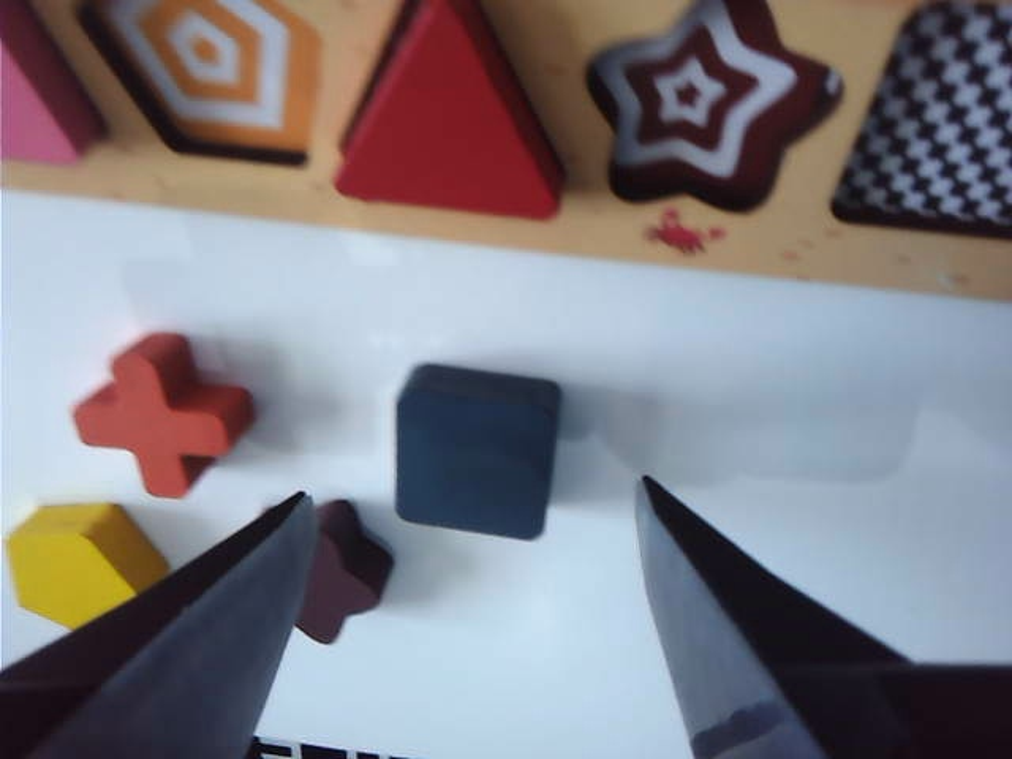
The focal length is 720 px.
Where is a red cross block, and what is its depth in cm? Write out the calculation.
Location: (160, 411)
Endpoints: (109, 369), (215, 459)
Size in the image = √((215 - 109)² + (459 - 369)²) = 139 px
Actual size ≈ 2.8 cm
Distance from the camera = focal length × actual size / size in the image = 720 × 2.8 / 139 = 14.5 cm
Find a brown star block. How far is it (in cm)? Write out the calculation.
Location: (340, 566)
Endpoints: (335, 639), (359, 516)
Size in the image = √((359 - 335)² + (639 - 516)²) = 125 px
Actual size ≈ 3.0 cm
Distance from the camera = focal length × actual size / size in the image = 720 × 3.0 / 125 = 17.3 cm
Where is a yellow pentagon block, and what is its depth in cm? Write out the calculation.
Location: (79, 557)
Endpoints: (16, 594), (134, 523)
Size in the image = √((134 - 16)² + (594 - 523)²) = 138 px
Actual size ≈ 3.5 cm
Distance from the camera = focal length × actual size / size in the image = 720 × 3.5 / 138 = 18.3 cm
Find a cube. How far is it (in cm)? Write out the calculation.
Location: (476, 451)
Endpoints: (462, 530), (484, 370)
Size in the image = √((484 - 462)² + (530 - 370)²) = 162 px
Actual size ≈ 3.5 cm
Distance from the camera = focal length × actual size / size in the image = 720 × 3.5 / 162 = 15.6 cm
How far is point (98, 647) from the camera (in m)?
0.069
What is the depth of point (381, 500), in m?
0.170
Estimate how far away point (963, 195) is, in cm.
11.5
